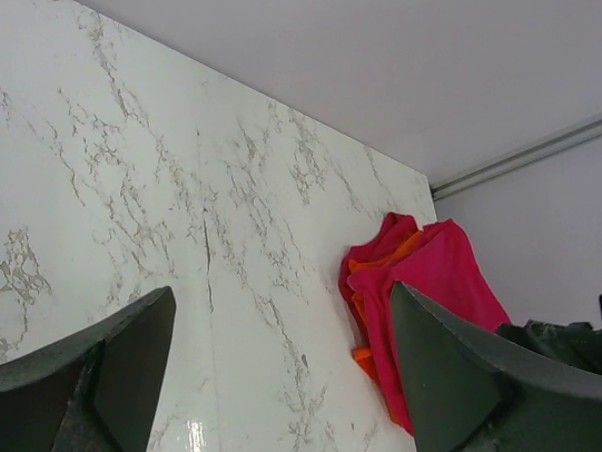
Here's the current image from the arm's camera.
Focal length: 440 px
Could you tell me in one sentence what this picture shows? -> A gripper's two dark fingers are open over a white marble-patterned surface, with a bundle of red and orange fabric at the right and a plain grey area behind.
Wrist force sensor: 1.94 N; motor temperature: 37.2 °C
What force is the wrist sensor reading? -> 1.94 N
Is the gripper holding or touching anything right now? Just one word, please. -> Nothing
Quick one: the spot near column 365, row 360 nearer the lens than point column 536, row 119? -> yes
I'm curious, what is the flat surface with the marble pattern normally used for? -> Putting things on
